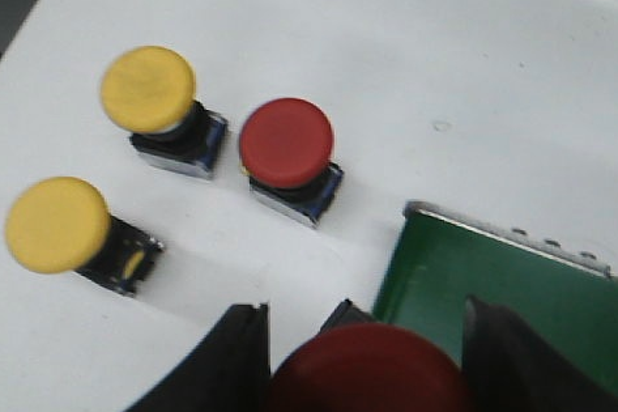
> If the red button at x=286, y=143 and the yellow button at x=59, y=219 were packed into a tray keeping their left-to-right order from the photo, which end would the red button at x=286, y=143 go in, right or left?
Right
> From the camera's view, the red button at x=286, y=143 is on which side of the yellow button at x=59, y=219: left or right?
Right
